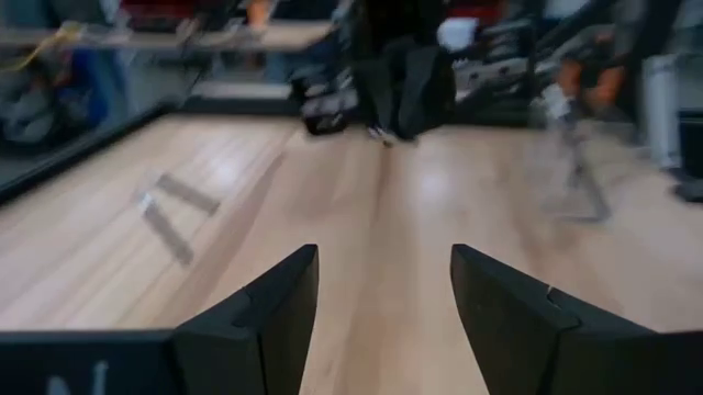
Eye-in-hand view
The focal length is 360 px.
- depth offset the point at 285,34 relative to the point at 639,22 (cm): 133.6
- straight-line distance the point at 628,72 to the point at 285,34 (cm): 163.3
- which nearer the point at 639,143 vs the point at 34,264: point at 34,264
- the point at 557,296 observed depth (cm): 7.1
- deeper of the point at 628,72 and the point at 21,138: point at 21,138
